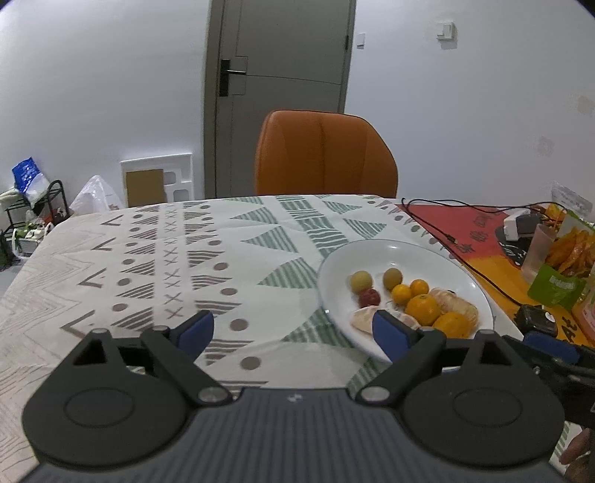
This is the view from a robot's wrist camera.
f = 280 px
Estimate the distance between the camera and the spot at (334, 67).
150.6 cm

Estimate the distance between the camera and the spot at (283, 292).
31.5 cm

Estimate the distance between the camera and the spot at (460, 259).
42.5 cm

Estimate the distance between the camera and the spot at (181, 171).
157.0 cm

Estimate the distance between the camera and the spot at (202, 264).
34.0 cm

